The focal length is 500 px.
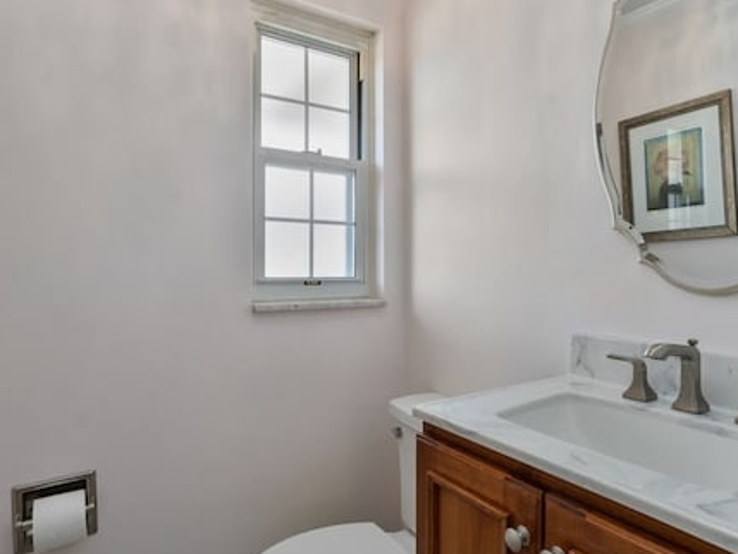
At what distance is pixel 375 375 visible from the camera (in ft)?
6.54

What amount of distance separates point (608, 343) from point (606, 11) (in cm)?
87

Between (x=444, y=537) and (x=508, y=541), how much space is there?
0.22 m

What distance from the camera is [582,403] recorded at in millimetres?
1192

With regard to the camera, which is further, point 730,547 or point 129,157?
point 129,157

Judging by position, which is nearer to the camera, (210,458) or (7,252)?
(7,252)

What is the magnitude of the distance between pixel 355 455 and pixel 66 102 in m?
1.47

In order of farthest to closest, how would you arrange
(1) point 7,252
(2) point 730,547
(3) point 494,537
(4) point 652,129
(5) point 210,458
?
(5) point 210,458 > (1) point 7,252 > (4) point 652,129 > (3) point 494,537 > (2) point 730,547

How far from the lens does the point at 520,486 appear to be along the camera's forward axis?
852 millimetres

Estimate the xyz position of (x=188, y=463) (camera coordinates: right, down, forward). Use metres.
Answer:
(-0.56, 0.59, 1.67)

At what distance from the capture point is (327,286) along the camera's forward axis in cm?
196

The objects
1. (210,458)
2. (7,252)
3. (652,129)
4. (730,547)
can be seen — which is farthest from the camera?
(210,458)

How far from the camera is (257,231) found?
5.91ft

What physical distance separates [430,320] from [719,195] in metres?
1.08

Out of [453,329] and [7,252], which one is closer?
[7,252]

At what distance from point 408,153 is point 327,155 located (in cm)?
32

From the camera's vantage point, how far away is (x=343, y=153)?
2.03 m

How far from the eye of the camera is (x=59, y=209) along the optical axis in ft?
4.89

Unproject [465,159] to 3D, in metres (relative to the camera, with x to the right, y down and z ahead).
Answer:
(0.34, -0.41, 1.72)

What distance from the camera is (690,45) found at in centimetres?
109

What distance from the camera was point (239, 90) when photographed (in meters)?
1.74

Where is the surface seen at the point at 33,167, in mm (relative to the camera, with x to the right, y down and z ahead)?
(-885, -293, 1456)

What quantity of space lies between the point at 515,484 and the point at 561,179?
0.87 metres
